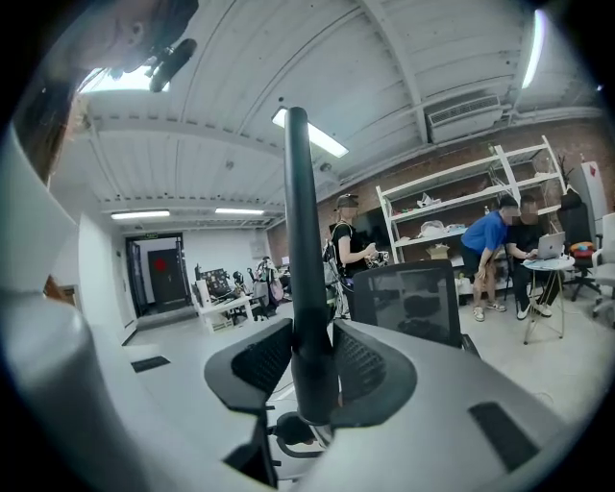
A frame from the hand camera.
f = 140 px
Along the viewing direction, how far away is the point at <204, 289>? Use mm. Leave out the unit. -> 1422
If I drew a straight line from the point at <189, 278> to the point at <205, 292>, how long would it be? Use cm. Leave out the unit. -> 362.9
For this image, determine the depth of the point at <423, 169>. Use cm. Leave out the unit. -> 219.6
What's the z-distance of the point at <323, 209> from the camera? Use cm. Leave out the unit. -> 394.5
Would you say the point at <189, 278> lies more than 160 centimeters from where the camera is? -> yep
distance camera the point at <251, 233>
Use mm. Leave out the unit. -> 5571
